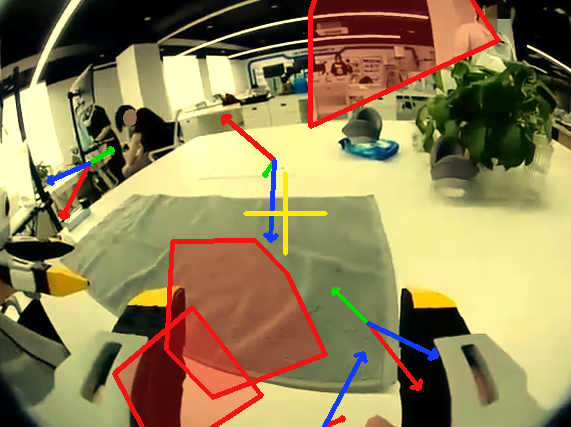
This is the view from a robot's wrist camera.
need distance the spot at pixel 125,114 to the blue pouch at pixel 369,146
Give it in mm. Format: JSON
{"result_mm": 2368}
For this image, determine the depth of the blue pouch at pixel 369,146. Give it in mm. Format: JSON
{"result_mm": 556}
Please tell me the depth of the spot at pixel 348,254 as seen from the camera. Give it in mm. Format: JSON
{"result_mm": 292}
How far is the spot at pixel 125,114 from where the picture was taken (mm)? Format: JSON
{"result_mm": 1706}
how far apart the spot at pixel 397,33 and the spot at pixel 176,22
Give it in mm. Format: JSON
{"result_mm": 5797}
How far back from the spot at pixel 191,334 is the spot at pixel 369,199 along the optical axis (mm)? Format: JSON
{"result_mm": 180}
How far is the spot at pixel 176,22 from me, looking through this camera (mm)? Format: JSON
{"result_mm": 2850}
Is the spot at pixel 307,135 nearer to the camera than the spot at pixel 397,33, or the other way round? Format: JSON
{"result": "spot at pixel 307,135"}
